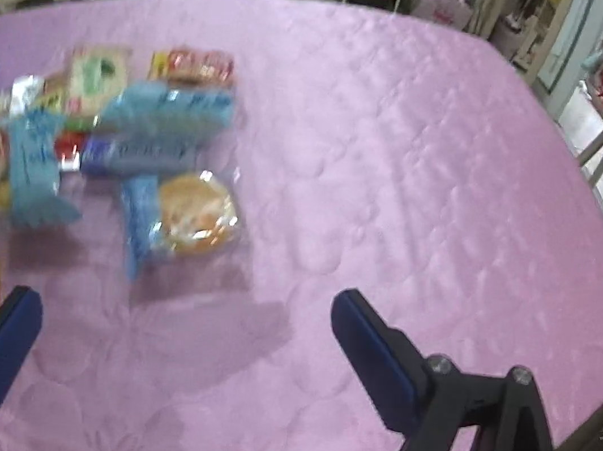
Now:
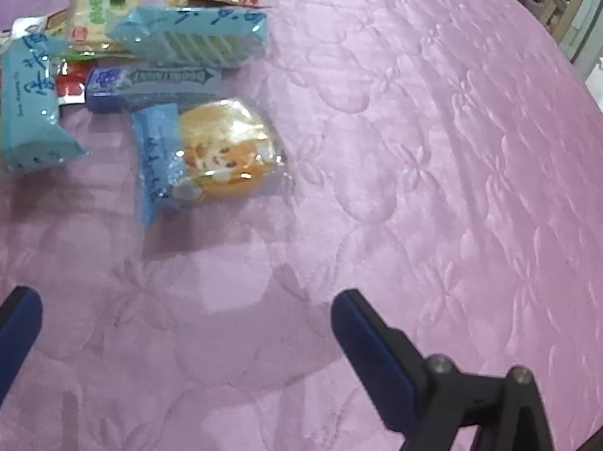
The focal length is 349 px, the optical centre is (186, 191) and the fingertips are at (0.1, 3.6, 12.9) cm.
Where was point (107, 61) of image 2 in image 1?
[99, 133]
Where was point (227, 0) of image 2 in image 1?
[203, 76]
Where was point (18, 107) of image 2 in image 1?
[25, 176]
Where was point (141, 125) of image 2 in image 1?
[127, 194]
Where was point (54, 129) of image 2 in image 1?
[56, 197]
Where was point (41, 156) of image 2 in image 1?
[45, 218]
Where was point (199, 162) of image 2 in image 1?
[174, 229]
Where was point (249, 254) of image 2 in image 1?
[214, 301]
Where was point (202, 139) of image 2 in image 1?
[177, 208]
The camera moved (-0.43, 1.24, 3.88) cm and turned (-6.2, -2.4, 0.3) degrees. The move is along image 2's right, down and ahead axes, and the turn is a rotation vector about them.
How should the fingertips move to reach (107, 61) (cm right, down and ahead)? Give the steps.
Same point in image 1: (99, 133)
Lens distortion: too large to triangulate
Depth ≈ 21.0 cm
Right of the camera ≈ -5.1 cm
Down from the camera ≈ -8.4 cm
Offset = (right, down, depth) - fingertips = (-5.1, -8.4, 21.0) - (0.1, 3.6, 12.9) = (-5.2, -12.0, 8.1) cm
Between the fingers? no
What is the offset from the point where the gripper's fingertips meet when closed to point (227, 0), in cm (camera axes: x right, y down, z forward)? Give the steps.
Same point in image 1: (203, 76)
Lens distortion: too large to triangulate
Depth ≈ 23.3 cm
Right of the camera ≈ 3.1 cm
Down from the camera ≈ -14.4 cm
Offset = (right, down, depth) - fingertips = (3.1, -14.4, 23.3) - (0.1, 3.6, 12.9) = (3.0, -18.0, 10.4) cm
Between the fingers? no
